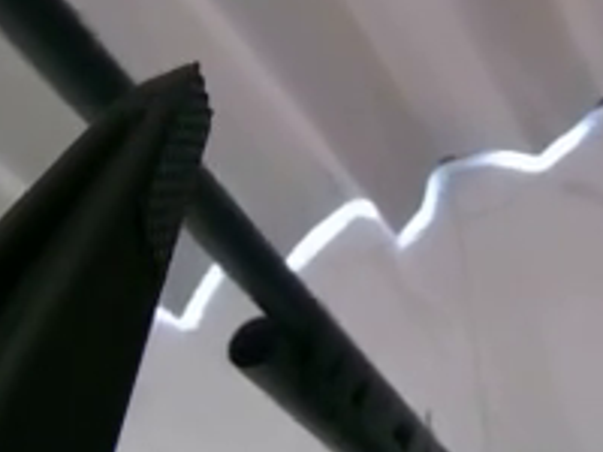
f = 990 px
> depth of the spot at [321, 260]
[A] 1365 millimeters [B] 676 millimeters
[A]
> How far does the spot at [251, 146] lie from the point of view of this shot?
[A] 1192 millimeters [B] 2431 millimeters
[A]
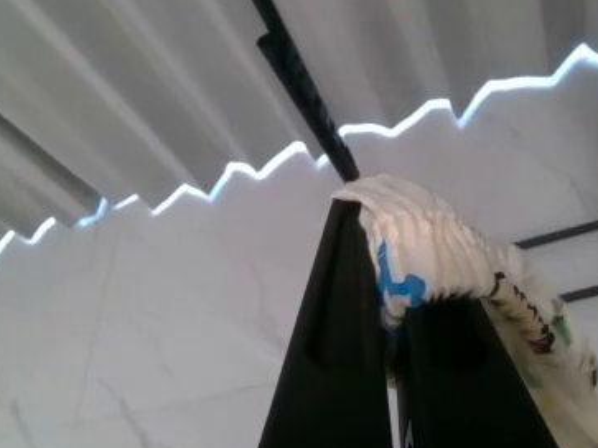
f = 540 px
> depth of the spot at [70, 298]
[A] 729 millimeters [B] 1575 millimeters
[B]
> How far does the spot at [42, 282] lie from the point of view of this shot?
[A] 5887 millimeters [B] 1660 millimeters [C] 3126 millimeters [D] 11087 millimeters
[B]
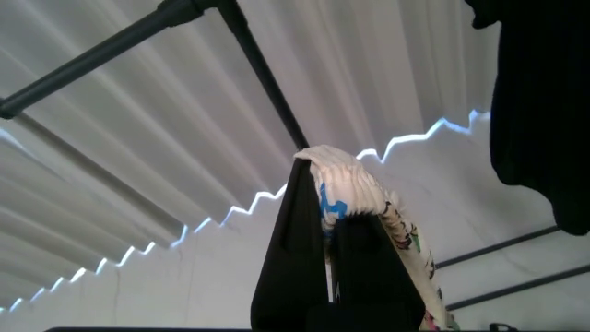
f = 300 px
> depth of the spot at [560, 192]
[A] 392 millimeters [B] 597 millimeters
[B]
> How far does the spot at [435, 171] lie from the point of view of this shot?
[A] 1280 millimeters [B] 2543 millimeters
[A]
